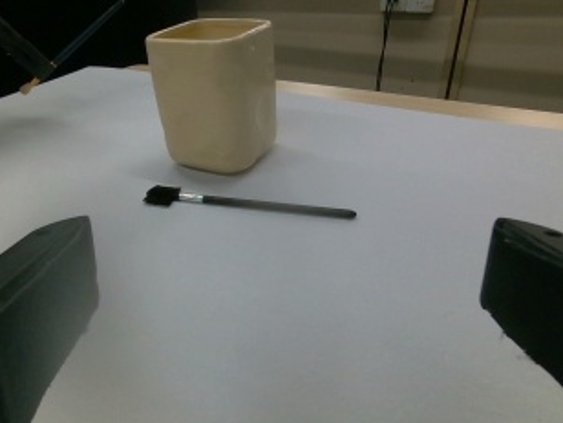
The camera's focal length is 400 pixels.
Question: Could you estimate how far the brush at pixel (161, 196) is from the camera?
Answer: approx. 31.5 centimetres

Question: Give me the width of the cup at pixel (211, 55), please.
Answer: approx. 9.8 centimetres

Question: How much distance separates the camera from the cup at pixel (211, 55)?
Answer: approx. 27.7 centimetres

